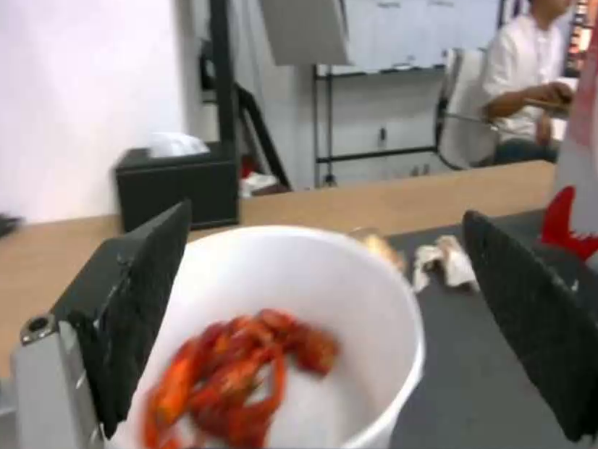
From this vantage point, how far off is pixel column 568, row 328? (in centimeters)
The depth is 7.8 cm.

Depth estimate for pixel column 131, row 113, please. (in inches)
That's 25.4 in.

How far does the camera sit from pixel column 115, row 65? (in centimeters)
It's 61.9 cm away.

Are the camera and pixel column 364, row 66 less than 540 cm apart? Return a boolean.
True

